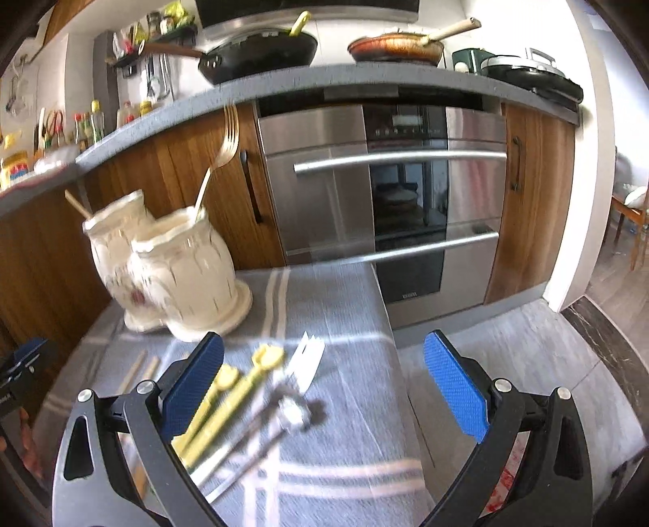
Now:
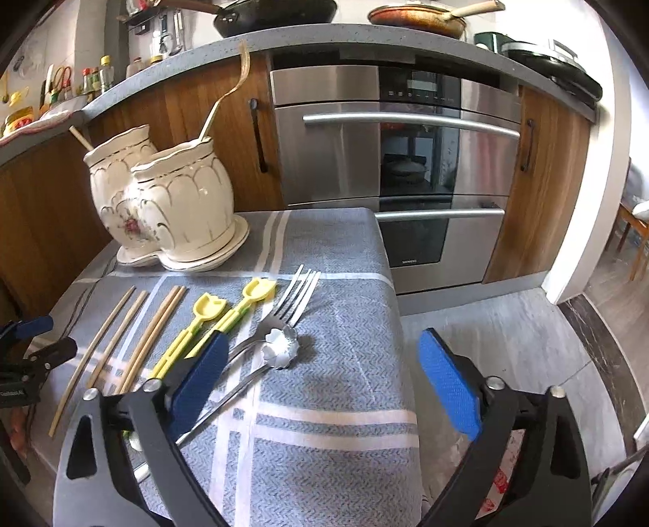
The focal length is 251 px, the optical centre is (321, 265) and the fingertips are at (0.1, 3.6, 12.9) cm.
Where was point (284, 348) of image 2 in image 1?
[297, 414]
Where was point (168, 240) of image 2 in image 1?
[175, 312]
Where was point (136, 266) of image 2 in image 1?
[145, 332]
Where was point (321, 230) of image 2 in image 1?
[321, 290]
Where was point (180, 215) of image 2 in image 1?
[185, 291]
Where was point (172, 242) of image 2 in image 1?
[179, 314]
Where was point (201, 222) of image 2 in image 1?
[206, 295]
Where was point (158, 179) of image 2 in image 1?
[160, 256]
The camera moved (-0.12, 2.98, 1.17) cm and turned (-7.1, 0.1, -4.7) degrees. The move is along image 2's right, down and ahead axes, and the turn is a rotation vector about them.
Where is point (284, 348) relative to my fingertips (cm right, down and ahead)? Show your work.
In image 1: (297, 414)
Lens distortion: too large to triangulate
Depth: about 14.6 cm
Right of the camera: about -2.2 cm
Down from the camera: about 5.0 cm
From the fingertips = (right, down, depth) - fingertips = (-2.2, 5.0, 14.6) - (0.1, 3.6, 12.9) = (-2.3, 1.4, 1.7) cm
Would the fingertips close on that exact spot? maybe
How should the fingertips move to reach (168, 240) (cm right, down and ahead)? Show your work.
In image 1: (175, 312)
Lens distortion: too large to triangulate
Depth: about 18.3 cm
Right of the camera: about -12.9 cm
Down from the camera: about -2.2 cm
From the fingertips = (right, down, depth) - fingertips = (-12.9, -2.2, 18.3) - (0.1, 3.6, 12.9) = (-13.0, -5.8, 5.4) cm
Would the fingertips close on that exact spot? no
